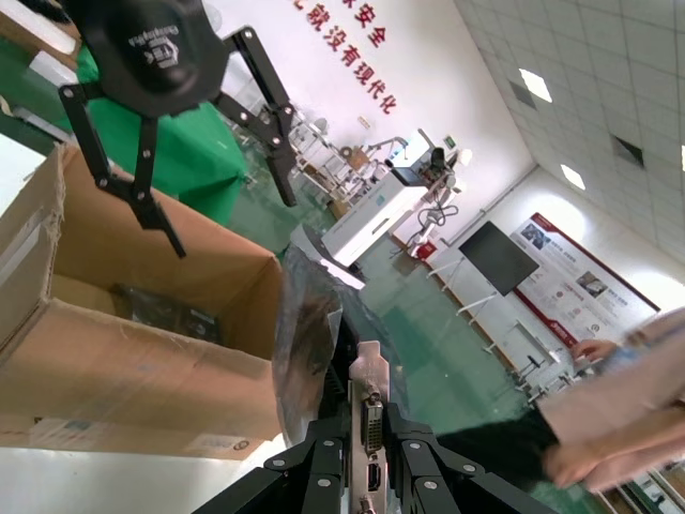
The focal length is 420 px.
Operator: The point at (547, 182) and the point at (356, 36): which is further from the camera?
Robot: The point at (547, 182)
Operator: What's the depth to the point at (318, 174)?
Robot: About 6.51 meters
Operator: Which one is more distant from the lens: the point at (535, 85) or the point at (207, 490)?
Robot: The point at (535, 85)
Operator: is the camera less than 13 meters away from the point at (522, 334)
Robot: Yes
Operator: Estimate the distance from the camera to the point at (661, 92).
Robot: About 4.50 meters
